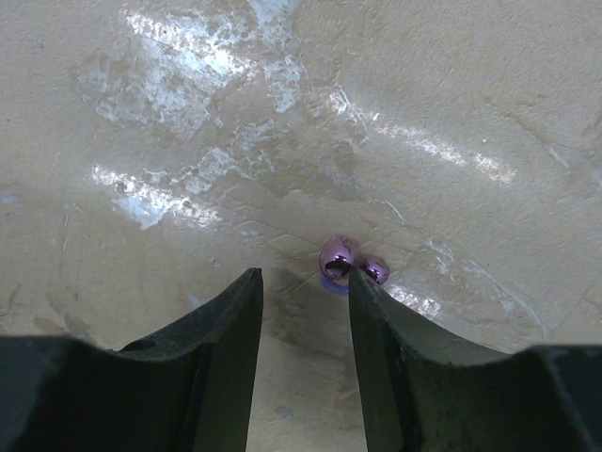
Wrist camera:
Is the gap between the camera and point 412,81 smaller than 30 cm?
Yes.
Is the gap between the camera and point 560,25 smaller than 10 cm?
No.
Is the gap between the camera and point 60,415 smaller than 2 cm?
No.
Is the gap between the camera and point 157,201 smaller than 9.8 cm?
No.
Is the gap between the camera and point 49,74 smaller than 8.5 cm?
No.
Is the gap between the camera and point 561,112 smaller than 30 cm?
Yes.
